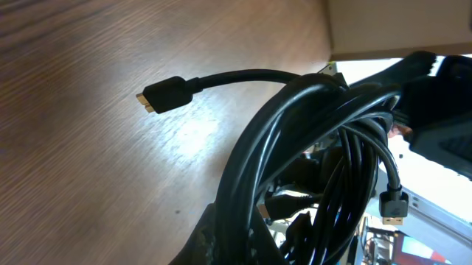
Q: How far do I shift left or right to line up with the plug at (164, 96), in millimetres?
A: Roughly 42 millimetres to the left.
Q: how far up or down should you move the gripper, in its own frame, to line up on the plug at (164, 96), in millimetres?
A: Move 29 millimetres up.
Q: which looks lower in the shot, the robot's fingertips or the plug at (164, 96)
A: The robot's fingertips are lower in the shot.
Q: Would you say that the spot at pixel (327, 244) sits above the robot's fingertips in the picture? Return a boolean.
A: False.
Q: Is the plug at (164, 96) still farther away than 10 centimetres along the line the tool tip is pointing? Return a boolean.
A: False
